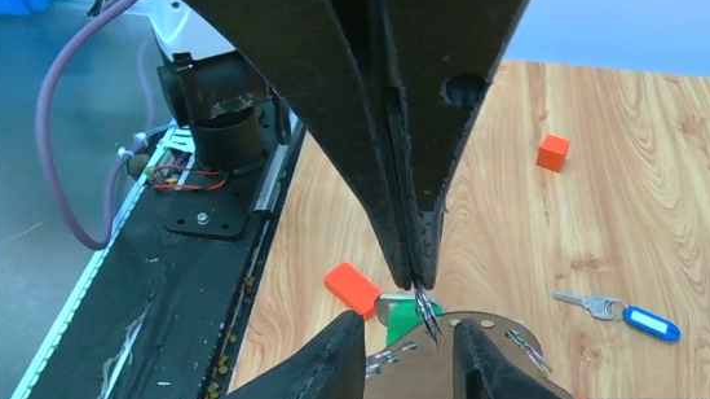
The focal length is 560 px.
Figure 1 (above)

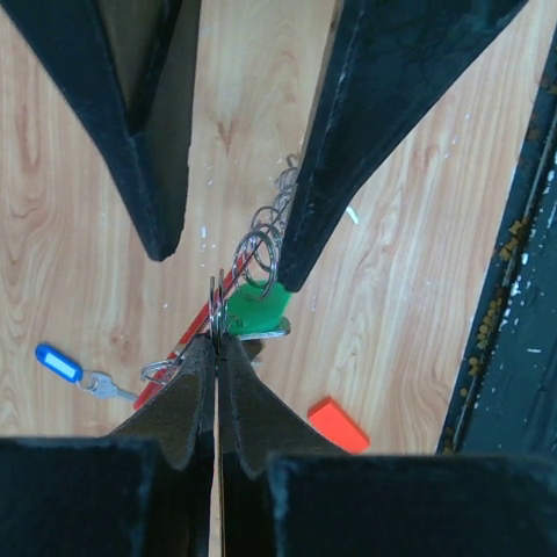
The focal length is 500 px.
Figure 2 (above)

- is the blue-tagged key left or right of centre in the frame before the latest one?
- Right
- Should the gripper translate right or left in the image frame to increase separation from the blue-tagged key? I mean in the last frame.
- Right
